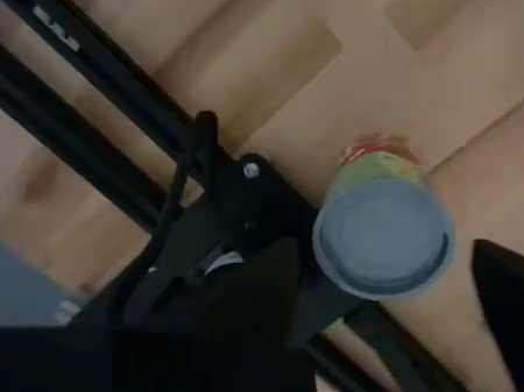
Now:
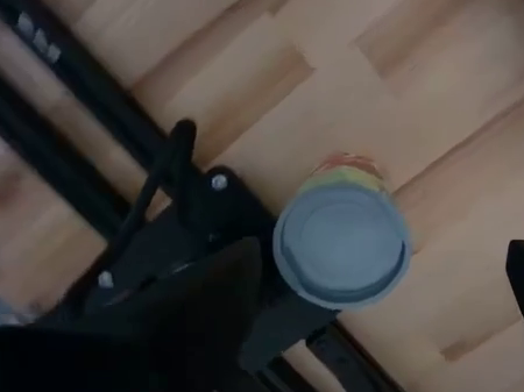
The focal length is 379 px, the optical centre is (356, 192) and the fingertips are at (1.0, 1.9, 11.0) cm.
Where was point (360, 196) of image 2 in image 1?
[397, 188]
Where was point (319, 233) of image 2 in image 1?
[358, 227]
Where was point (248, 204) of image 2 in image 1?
[282, 189]
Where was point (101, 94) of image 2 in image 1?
[124, 85]
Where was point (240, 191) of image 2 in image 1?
[273, 177]
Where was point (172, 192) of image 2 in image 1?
[204, 183]
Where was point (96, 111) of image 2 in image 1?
[120, 103]
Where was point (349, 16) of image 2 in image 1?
out of view
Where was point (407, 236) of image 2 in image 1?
[448, 224]
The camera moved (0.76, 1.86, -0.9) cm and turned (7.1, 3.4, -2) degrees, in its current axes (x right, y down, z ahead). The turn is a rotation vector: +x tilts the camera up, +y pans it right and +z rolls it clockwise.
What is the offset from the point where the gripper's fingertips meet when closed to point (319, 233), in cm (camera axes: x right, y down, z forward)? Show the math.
In image 1: (358, 227)
Lens distortion: small
Corrected for the turn = (358, 227) rotated by (-7.1, -3.4, 2) degrees = (333, 275)
Disparity in y = 275 − 233 = 42 px
Pixels from centre = 275 − 192 = 83 px
Depth = (focal length × move down − pixels from centre × move ahead) / disparity = (379 × 1.86 − 83 × (-0.9)) / 42 = (704.94 − (-74.7)) / 42 = 779.64 / 42 = 18.6 cm
Right of the camera = (x − centre x) × depth / focal length = (319 − 356) × 18.6 / 379 = -1.8 cm
Down from the camera = (y − centre y) × depth / focal length = (233 − 192) × 18.6 / 379 = 2.0 cm
Offset = (right, down, depth) − fingertips = (-1.8, 2.0, 18.6) − (1.0, 1.9, 11.0) = (-2.8, 0.1, 7.6) cm
Between the fingers? no
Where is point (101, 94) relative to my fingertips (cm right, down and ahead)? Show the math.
In image 1: (124, 85)
Lens distortion: small
Corrected for the turn = (124, 85) rotated by (-7.1, -3.4, 2) degrees = (102, 123)
Disparity in y = 123 − 94 = 29 px
Pixels from centre = 123 − 192 = -69 px
Depth = (focal length × move down − pixels from centre × move ahead) / disparity = (379 × 1.86 − (-69) × (-0.9)) / 29 = (704.94 − 62.1) / 29 = 642.84 / 29 = 22.2 cm
Right of the camera ≈ -15.2 cm
Down from the camera ≈ -5.8 cm
Offset = (right, down, depth) − fingertips = (-15.2, -5.8, 22.2) − (1.0, 1.9, 11.0) = (-16.2, -7.7, 11.2) cm
Between the fingers? no
